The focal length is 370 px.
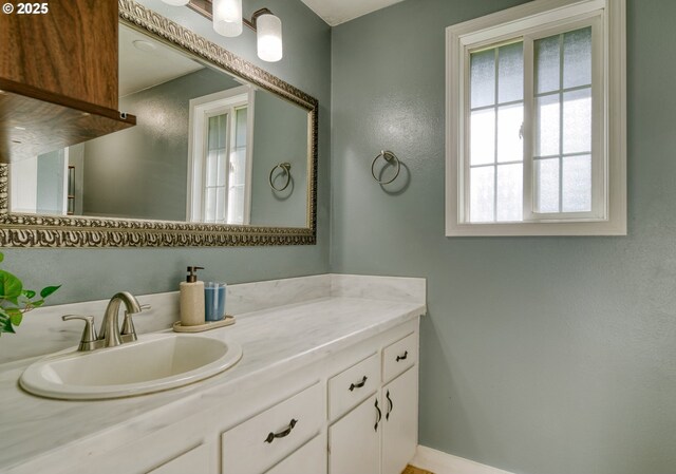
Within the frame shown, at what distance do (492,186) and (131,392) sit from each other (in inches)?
70.9

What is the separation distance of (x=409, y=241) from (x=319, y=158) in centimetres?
74

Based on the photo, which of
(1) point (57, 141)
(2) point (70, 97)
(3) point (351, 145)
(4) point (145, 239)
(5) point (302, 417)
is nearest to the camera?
(2) point (70, 97)

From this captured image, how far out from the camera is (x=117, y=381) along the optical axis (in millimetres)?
1029

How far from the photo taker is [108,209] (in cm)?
120

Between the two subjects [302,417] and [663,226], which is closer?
[302,417]

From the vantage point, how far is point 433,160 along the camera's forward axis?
6.50 ft

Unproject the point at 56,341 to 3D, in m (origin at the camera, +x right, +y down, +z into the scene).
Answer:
(-0.81, 0.30, 1.05)

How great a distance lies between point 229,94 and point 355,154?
2.81ft

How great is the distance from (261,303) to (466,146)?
4.40 feet

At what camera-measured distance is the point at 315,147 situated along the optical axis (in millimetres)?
2176

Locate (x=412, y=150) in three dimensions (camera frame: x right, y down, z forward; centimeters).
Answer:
(42, -48, 205)

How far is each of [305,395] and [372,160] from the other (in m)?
1.45

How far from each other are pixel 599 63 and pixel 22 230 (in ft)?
7.45

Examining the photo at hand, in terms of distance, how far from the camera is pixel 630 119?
5.04 ft

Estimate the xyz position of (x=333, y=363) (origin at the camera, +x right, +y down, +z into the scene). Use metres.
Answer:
(-0.02, 0.43, 1.25)

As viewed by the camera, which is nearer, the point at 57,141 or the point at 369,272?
the point at 57,141

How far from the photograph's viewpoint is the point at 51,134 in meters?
0.82

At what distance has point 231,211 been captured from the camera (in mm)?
1630

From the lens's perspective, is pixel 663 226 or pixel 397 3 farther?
pixel 397 3

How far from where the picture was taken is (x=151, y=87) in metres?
1.32

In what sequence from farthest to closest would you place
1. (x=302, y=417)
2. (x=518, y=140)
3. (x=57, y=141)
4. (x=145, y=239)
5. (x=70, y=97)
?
(x=518, y=140) → (x=145, y=239) → (x=302, y=417) → (x=57, y=141) → (x=70, y=97)

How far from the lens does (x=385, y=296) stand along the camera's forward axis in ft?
6.87
